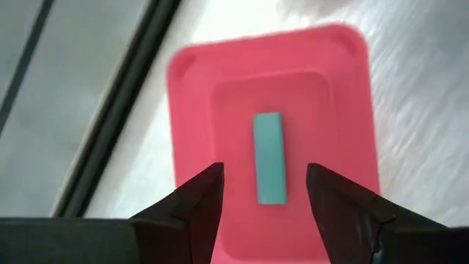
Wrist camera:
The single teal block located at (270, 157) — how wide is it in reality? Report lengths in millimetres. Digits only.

24

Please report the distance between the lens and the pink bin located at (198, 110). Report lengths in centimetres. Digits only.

21.1

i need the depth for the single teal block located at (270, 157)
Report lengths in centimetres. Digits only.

19.5

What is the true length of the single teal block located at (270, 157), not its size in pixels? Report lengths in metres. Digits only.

0.075

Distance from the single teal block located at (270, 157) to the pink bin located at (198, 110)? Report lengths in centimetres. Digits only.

7.6

